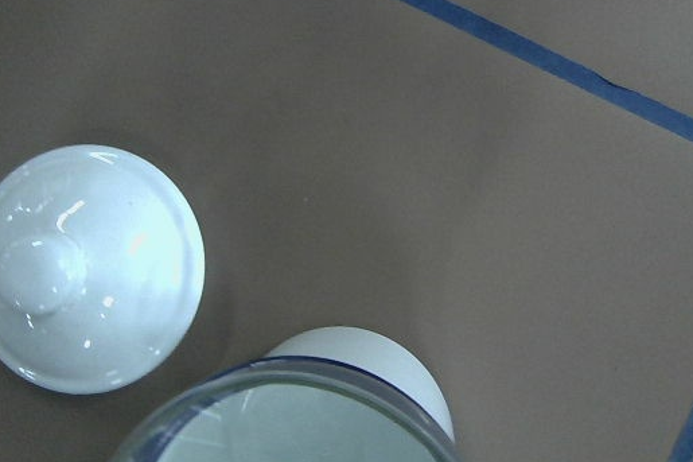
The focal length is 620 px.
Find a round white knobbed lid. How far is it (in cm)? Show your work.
Position in the image: (86, 257)
Edge pixels: (86, 146), (86, 392)
Apparent span = 392 - 146 = 246 px
Real span ≈ 10.9 cm
Depth = focal length * real span / apparent span = 620 * 10.9 / 246 = 27.5 cm
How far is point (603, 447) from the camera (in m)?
0.273
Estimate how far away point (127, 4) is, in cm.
30.2
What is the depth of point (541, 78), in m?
0.287
